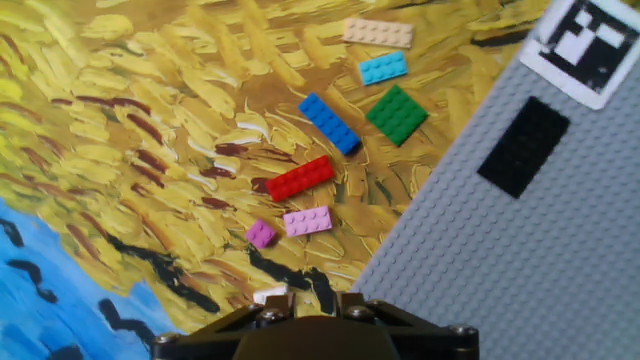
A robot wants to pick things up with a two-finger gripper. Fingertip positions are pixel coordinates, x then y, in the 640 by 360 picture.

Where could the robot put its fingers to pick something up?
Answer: [[241, 217], [281, 251]]

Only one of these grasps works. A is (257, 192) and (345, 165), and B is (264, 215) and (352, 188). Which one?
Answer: A

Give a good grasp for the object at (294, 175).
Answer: [[247, 197], [355, 159]]

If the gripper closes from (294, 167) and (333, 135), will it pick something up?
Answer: No

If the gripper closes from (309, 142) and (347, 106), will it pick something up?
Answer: Yes

